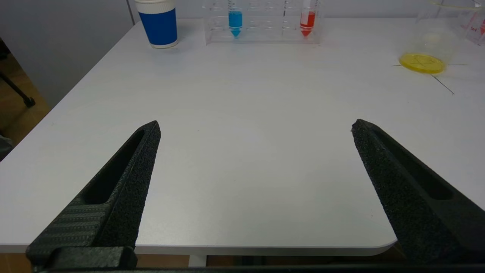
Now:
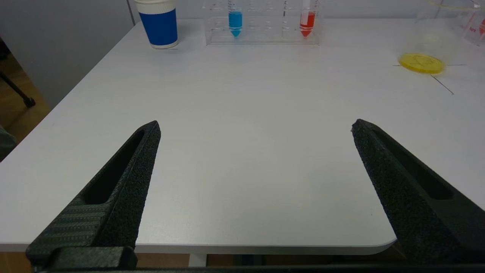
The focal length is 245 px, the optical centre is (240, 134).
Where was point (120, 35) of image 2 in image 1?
[120, 34]
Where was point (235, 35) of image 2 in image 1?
[235, 35]
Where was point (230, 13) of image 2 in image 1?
[230, 13]
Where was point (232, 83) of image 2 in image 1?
[232, 83]
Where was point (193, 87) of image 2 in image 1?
[193, 87]
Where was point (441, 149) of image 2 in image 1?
[442, 149]
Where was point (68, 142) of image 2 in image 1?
[67, 142]
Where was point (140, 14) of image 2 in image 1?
[139, 14]
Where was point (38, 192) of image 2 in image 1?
[37, 192]
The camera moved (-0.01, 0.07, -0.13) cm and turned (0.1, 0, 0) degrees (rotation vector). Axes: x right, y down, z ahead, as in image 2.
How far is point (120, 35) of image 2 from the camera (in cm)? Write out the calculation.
Match in image 1: (120, 34)
Lens distortion: small
Without the rotation = (120, 34) rotated by (-0.1, 0, 0) degrees = (120, 34)
Shift in y = 34 - 35 = -1 px, too small to triangulate
Depth ~ 72.2 cm
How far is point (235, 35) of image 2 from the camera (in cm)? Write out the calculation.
Match in image 1: (235, 35)
Lens distortion: small
Without the rotation = (235, 35) rotated by (-0.1, 0, 0) degrees = (235, 35)
Shift in x = 235 - 235 = 0 px, too small to triangulate
Depth ~ 53.3 cm
